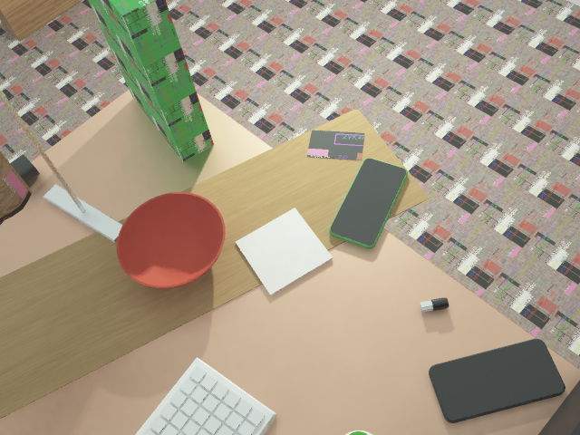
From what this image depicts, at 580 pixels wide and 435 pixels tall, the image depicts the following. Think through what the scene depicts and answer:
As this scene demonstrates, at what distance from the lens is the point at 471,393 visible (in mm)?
763

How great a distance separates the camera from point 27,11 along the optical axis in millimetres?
2172

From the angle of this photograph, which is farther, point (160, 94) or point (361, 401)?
point (160, 94)

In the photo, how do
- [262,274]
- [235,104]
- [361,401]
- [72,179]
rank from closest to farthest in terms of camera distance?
[361,401]
[262,274]
[72,179]
[235,104]

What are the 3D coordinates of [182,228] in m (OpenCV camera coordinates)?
(-0.160, 0.017, 0.939)

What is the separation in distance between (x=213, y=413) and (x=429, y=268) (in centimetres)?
34.5

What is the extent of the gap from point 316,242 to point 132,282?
27.0 cm

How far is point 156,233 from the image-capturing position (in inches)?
36.77

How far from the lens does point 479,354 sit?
31.00 inches

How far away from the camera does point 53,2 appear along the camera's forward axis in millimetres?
2224

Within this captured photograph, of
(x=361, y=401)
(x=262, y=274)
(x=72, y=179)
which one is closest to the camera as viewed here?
(x=361, y=401)

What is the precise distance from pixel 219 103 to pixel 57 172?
3.667 feet

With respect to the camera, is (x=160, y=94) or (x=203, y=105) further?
(x=203, y=105)

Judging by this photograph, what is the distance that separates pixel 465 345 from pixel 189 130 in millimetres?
509

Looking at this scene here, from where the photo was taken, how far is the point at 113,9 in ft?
2.60

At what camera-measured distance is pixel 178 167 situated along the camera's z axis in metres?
1.01

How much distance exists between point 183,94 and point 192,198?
151 mm

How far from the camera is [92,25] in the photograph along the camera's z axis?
2223 millimetres

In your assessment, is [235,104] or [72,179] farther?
[235,104]

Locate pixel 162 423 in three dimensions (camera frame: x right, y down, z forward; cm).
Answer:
(-15.7, 25.4, 77.6)

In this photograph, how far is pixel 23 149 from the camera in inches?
76.51

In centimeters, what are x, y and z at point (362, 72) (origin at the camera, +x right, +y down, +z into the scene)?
(22.4, -45.2, 196.1)

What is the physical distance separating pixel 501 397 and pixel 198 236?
464 millimetres
